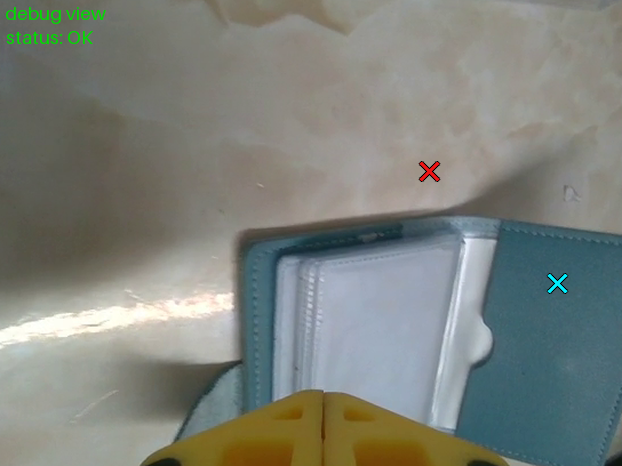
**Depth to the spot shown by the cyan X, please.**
162 mm

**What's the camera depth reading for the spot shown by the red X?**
156 mm

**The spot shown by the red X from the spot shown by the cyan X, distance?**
64 mm

